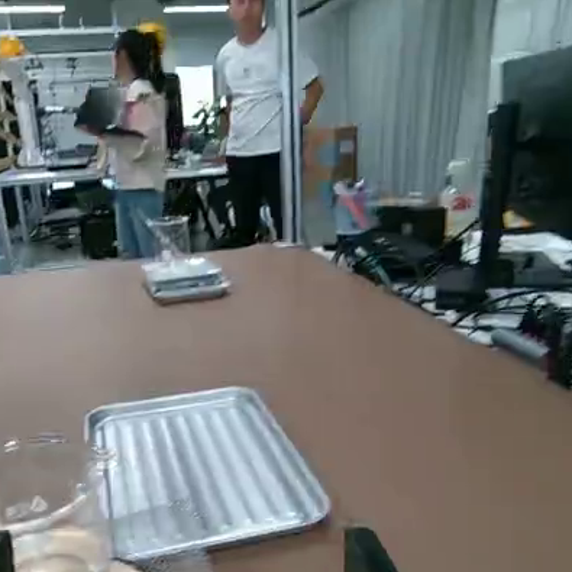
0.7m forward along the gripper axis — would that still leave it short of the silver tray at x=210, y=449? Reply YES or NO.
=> NO
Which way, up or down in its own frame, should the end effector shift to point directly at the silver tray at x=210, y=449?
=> down
